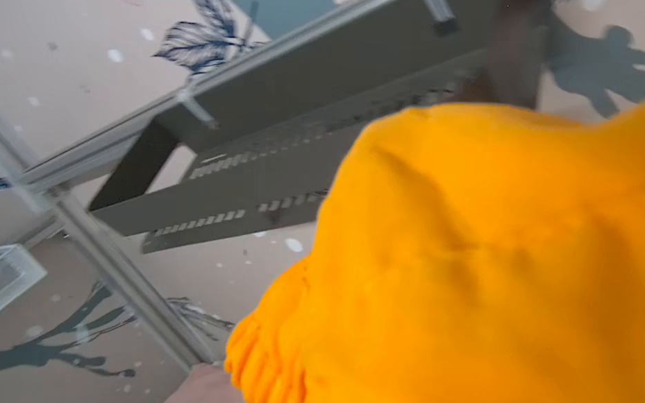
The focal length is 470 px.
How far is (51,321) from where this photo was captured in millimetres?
846

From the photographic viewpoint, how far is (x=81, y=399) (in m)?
0.86

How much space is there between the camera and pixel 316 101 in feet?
1.38

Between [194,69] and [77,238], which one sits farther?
[77,238]

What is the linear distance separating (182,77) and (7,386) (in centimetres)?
53.8

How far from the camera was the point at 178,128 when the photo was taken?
1.736 feet

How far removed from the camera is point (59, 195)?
84.8 cm

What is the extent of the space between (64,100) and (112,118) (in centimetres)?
7.7

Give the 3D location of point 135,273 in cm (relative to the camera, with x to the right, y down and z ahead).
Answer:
(-31.4, 11.9, 90.8)

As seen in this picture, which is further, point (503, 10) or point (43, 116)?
point (43, 116)

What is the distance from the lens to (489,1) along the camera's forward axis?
0.28 m

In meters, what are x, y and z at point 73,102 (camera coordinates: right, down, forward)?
(-0.315, -0.122, 0.699)

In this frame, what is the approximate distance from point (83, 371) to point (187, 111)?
559mm

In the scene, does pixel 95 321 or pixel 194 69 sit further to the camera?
pixel 95 321

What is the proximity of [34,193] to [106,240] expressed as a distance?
0.12 m

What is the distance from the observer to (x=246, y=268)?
73.8cm

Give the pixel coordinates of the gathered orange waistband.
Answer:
(269,374)

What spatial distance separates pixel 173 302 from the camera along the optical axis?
0.92 meters
